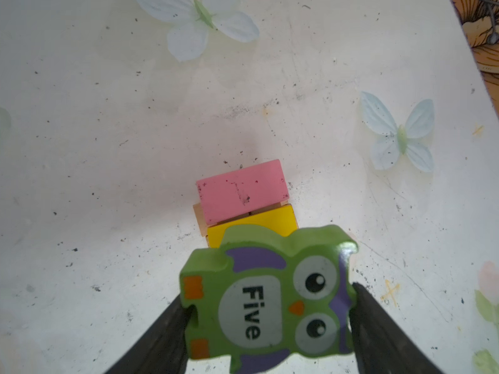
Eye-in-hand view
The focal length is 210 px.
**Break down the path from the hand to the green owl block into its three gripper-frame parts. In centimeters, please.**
Left: 0.2 centimetres, up: 1.5 centimetres and back: 0.7 centimetres.

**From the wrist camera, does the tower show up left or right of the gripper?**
Left.

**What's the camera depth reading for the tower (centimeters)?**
14.2 centimetres.

